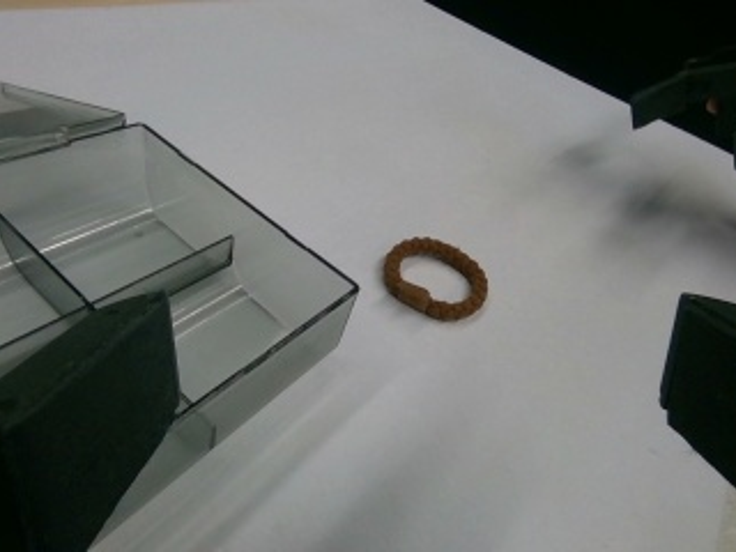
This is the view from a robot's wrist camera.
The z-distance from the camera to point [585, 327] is 26.2 cm.
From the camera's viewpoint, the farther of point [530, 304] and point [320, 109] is point [320, 109].
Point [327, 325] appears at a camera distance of 17.0 cm.
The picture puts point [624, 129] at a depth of 48.4 cm.
